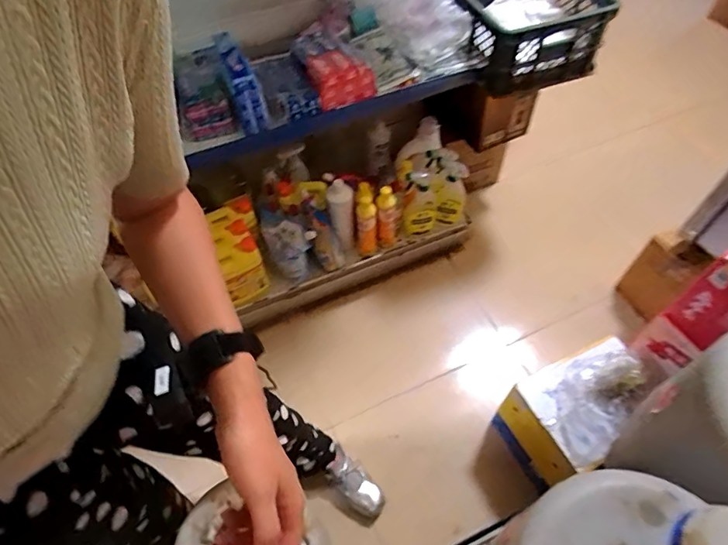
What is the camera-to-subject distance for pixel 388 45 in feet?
3.766

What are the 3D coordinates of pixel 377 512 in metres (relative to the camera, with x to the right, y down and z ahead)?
(0.035, 0.602, 1.184)

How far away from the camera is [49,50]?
0.228 metres

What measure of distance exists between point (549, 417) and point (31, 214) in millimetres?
1080

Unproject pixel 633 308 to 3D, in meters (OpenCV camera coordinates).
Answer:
(0.866, 0.115, 1.514)

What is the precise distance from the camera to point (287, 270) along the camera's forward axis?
138.3cm

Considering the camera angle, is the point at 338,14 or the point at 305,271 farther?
the point at 305,271

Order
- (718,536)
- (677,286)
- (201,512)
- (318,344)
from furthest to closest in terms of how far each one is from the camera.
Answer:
(318,344), (677,286), (201,512), (718,536)

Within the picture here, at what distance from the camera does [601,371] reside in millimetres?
1058

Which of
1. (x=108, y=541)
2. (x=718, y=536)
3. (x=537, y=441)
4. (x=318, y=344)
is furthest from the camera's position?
(x=318, y=344)

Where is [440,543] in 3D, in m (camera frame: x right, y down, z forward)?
(0.189, 0.670, 1.163)

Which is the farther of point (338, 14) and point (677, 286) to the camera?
point (677, 286)

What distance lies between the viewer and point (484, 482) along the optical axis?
1292mm

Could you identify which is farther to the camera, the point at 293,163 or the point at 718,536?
the point at 293,163

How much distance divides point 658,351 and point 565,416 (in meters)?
0.261

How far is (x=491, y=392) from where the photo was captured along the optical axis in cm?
172.9

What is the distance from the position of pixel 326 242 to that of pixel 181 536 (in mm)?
754

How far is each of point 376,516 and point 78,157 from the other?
1.157m

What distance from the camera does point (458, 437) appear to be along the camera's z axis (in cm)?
147.7

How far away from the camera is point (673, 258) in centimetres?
135.6

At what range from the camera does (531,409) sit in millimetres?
1100

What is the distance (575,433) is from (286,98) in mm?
981

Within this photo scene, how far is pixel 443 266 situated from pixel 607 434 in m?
0.803
